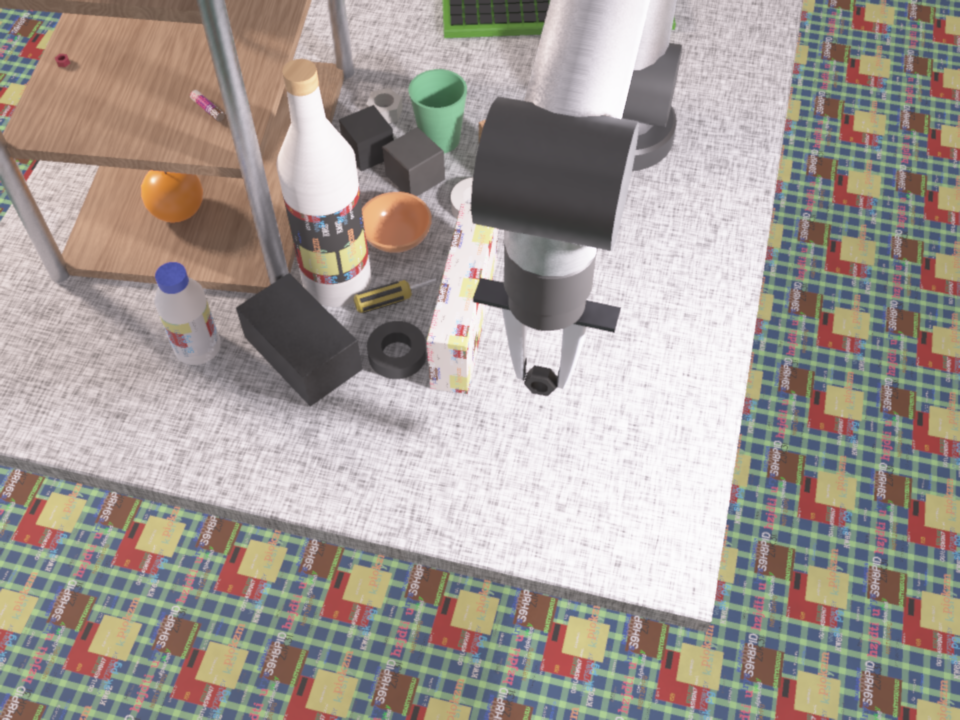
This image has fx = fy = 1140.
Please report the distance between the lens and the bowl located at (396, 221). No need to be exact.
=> 130 cm.
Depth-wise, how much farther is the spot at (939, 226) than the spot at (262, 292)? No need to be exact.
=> 129 cm.
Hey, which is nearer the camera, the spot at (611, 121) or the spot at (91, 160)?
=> The spot at (611, 121).
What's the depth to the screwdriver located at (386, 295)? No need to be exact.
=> 122 cm.
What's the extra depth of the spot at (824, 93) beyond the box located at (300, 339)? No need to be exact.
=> 156 cm.
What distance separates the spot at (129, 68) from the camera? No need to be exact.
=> 116 cm.
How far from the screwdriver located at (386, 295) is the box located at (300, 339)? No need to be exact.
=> 12 cm.
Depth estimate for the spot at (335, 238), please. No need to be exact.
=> 115 cm.
